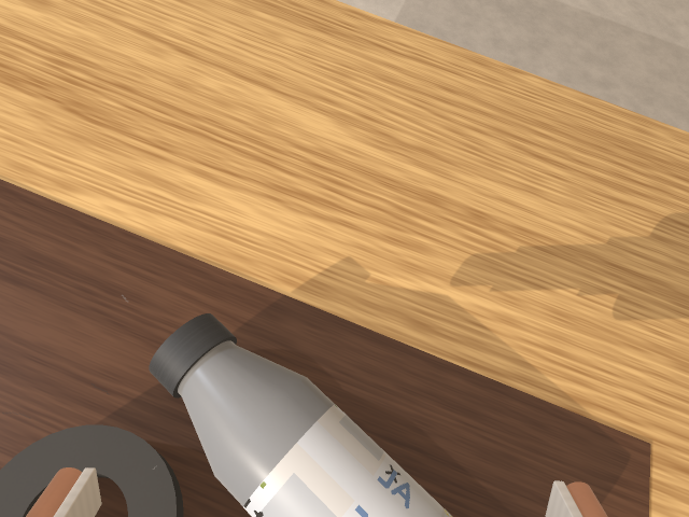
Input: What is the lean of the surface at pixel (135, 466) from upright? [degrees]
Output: 90 deg
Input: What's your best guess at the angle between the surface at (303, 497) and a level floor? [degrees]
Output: 25 deg
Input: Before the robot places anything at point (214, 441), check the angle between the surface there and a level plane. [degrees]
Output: 55 deg
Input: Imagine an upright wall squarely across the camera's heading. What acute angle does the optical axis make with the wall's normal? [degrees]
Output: 59 deg
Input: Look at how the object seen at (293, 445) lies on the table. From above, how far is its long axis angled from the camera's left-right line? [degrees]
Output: 42 deg
